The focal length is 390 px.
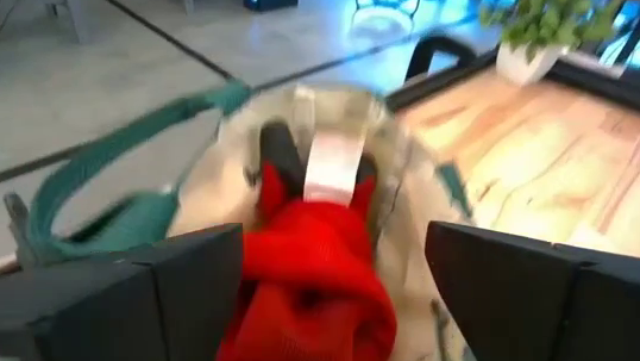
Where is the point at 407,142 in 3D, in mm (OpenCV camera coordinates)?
(43, -19, 192)

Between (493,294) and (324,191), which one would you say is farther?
(324,191)

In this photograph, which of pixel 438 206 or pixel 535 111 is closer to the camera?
pixel 438 206

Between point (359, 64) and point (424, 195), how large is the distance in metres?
2.760

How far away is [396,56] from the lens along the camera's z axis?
9.778 feet

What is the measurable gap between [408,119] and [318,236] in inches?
13.78

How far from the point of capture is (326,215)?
0.187 m

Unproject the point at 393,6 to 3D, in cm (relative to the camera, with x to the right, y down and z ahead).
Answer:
(70.3, -167.7, 371.1)

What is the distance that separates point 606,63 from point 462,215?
0.703 m

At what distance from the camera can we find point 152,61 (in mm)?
2476

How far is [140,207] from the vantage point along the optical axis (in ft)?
0.427

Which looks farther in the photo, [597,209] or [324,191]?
[597,209]

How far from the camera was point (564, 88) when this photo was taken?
0.615m

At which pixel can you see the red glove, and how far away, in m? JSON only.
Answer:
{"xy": [312, 278], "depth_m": 0.158}

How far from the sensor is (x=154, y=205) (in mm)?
132

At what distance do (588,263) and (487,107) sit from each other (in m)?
0.521

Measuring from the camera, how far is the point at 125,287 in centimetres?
5.4

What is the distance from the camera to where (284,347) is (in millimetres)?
143
